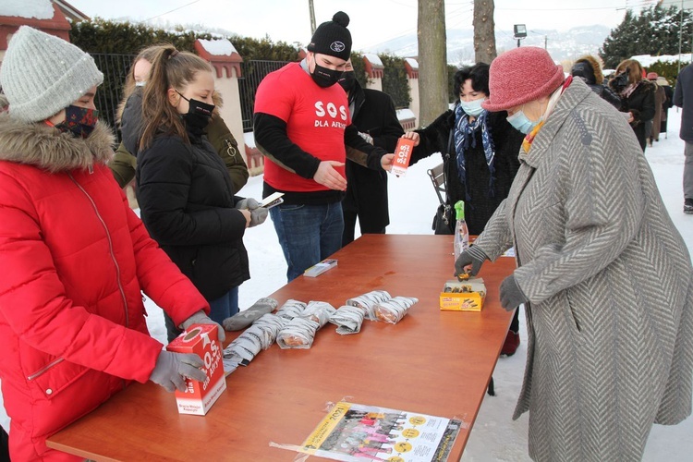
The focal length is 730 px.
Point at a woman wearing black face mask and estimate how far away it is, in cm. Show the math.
Location: (191, 182)
Opposite edges: (164, 46), (219, 321)
Apparent span = √((219 - 164)² + (321 - 46)²) = 280 px
Real span ≈ 89.0 cm
Distance from the camera = focal length × real span / apparent span = 730 × 89.0 / 280 = 232.0 cm
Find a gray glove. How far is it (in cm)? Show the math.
Location: (176, 370)
Opposite edges: (149, 376), (203, 365)
Apparent span = √((203 - 149)² + (376 - 365)²) = 55 px
Real span ≈ 12.9 cm
Distance from the camera = focal length × real span / apparent span = 730 × 12.9 / 55 = 171.2 cm
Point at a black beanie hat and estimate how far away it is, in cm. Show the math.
Location: (333, 37)
Opposite edges: (322, 54), (346, 15)
Apparent span = √((346 - 322)² + (54 - 15)²) = 46 px
Real span ≈ 18.3 cm
Distance from the camera = focal length × real span / apparent span = 730 × 18.3 / 46 = 290.4 cm
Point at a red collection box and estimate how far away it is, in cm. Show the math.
Location: (212, 368)
Opposite edges: (200, 415), (201, 324)
Apparent span = √((201 - 200)² + (415 - 324)²) = 91 px
Real span ≈ 21.6 cm
Distance from the camera = focal length × real span / apparent span = 730 × 21.6 / 91 = 173.3 cm
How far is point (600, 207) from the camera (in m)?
1.761
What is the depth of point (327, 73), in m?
2.916
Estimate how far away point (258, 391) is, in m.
1.812
